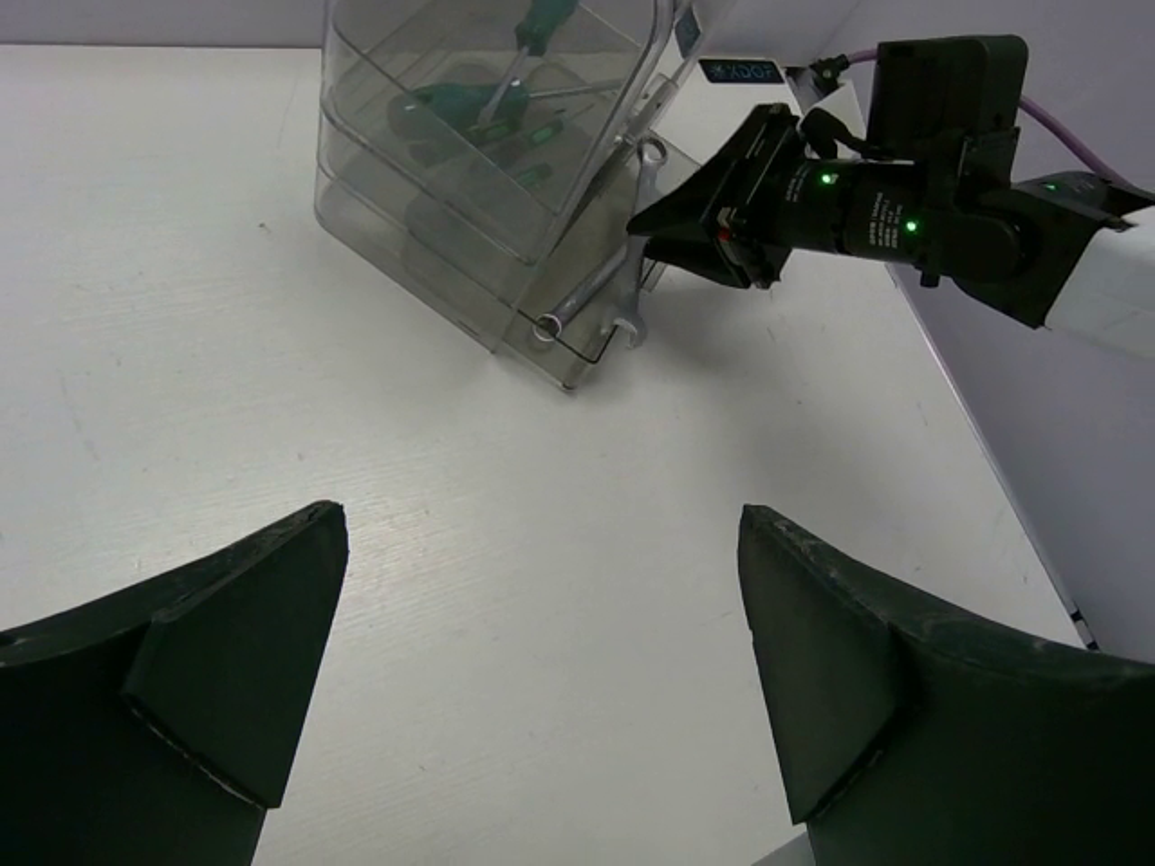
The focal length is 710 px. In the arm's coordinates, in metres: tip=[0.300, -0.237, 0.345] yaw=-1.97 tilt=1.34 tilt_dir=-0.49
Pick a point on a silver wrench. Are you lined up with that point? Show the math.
Silver wrench: at (623, 316)
Where the gripper would land if it went straight down: (358, 679)
Gap right in the picture ≈ 0.170 m
Gap up in the picture ≈ 0.287 m
Picture right, in the arm's axes = (cos(yaw), sin(yaw)) = (cos(-1.97), sin(-1.97)) = (-0.389, -0.921)
Picture up, in the arm's axes = (-sin(yaw), cos(yaw)) = (0.921, -0.389)
Move = gap right · picture right + gap up · picture up = 0.170 · (-0.389, -0.921) + 0.287 · (0.921, -0.389) = (0.198, -0.268) m
Goal = tip + move = (0.300, -0.237) + (0.198, -0.268) = (0.498, -0.505) m
Distance to move = √(0.198² + (-0.268)²) = 0.333 m
Lined up (within 0.02 m)? 0.333 ≥ 0.02, so no
